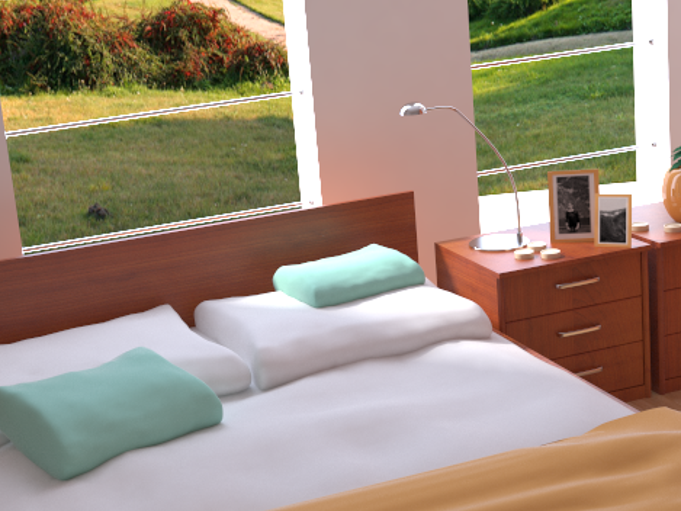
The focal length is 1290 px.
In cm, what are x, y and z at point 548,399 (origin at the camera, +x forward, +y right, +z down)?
(276, 43, 30)

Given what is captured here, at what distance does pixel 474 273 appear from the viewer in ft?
11.2

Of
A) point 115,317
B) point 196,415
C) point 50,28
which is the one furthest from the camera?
point 50,28

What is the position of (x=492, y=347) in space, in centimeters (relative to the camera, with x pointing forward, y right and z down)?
(306, 36, 22)

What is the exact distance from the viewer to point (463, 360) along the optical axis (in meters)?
3.00

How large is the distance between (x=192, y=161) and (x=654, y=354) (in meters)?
2.82

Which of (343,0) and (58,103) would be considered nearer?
(343,0)

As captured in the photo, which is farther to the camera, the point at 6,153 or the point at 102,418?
the point at 6,153

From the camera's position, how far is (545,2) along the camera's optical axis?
592 centimetres

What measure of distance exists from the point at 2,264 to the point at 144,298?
392 mm

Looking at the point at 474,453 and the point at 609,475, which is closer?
the point at 609,475

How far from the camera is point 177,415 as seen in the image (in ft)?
8.82

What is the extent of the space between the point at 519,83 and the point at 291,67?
235 centimetres

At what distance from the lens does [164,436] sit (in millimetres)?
2660

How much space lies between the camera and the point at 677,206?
3.54m

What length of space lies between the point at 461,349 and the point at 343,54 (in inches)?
43.3

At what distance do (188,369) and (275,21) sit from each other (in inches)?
122

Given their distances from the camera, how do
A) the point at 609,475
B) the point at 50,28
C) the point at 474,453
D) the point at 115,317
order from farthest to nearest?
the point at 50,28, the point at 115,317, the point at 474,453, the point at 609,475

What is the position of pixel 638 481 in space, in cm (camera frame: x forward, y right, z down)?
(229, 51, 39)

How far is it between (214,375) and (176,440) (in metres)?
0.29

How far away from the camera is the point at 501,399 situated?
280 cm

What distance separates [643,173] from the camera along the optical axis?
4.39m

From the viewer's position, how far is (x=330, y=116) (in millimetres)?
3779
